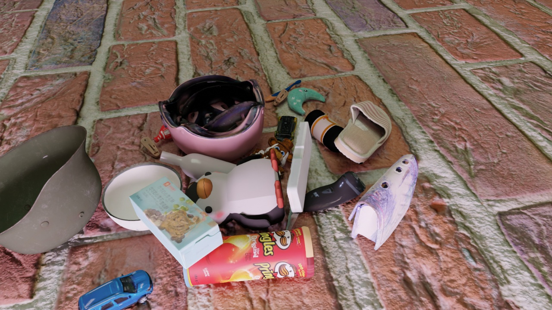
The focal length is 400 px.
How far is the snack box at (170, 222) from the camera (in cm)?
66.8
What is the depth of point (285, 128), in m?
0.963
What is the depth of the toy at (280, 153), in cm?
88.1
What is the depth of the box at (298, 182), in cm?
78.7
